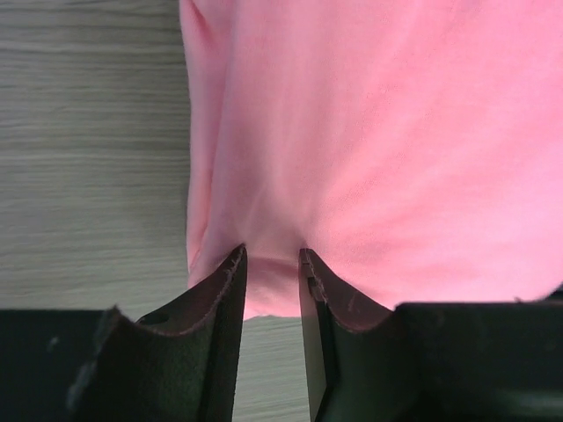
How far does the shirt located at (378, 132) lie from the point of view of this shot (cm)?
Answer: 14.8cm
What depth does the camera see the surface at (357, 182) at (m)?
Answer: 0.158m
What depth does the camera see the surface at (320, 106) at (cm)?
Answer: 13.8cm
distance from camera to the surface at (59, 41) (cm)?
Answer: 10.4cm
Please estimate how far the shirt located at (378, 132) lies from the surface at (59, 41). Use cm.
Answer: 11.9cm
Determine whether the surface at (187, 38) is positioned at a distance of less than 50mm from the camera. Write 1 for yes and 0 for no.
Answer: 0
